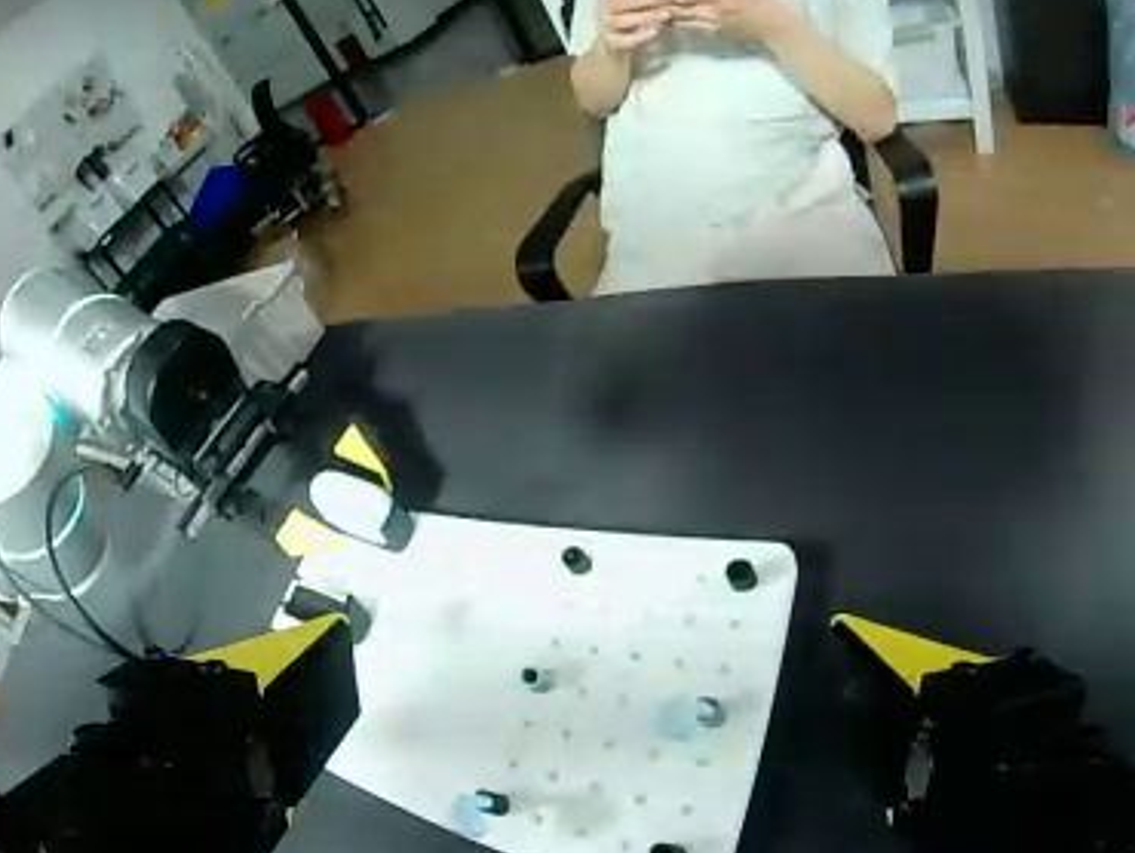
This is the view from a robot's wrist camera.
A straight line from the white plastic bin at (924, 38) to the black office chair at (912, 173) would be 1.26 metres long.
